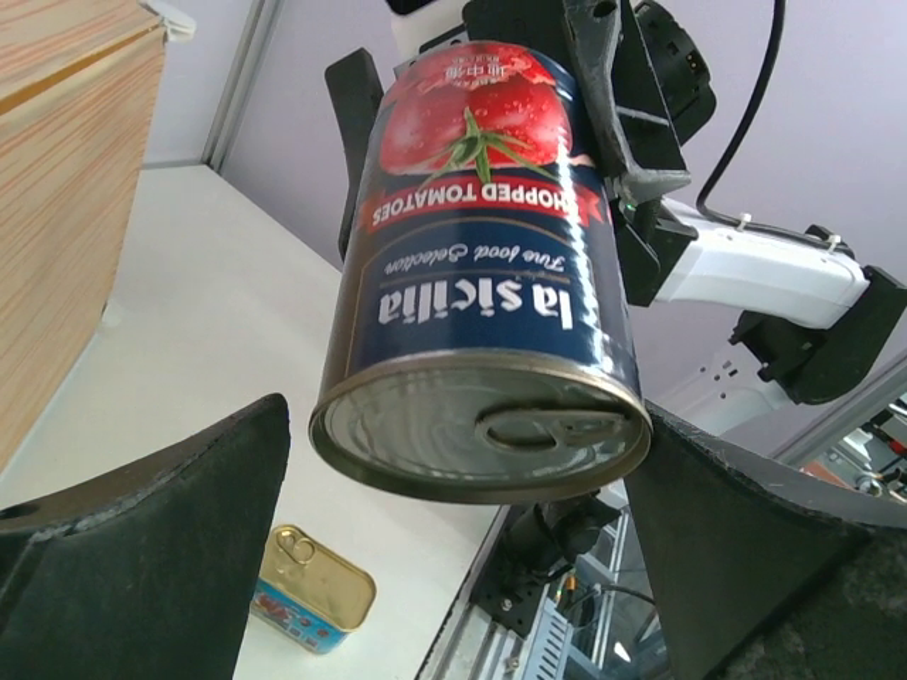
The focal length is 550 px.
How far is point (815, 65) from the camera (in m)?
0.653
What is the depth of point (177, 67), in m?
0.797
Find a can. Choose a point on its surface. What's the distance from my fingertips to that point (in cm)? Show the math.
Where the fingertips would meet: at (449, 410), depth ≈ 14.9 cm
Can: at (479, 383), depth ≈ 9.9 cm
Forward = object depth - fingertip depth = 9.9 - 14.9 = -5.0 cm
Right of the fingertips ≈ 0.6 cm
Down from the fingertips ≈ -1.1 cm
Distance = √(forward² + right² + down²) = √((-5.0)² + 0.6² + (-1.1)²) = 5.2 cm
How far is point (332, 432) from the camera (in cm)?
11.5
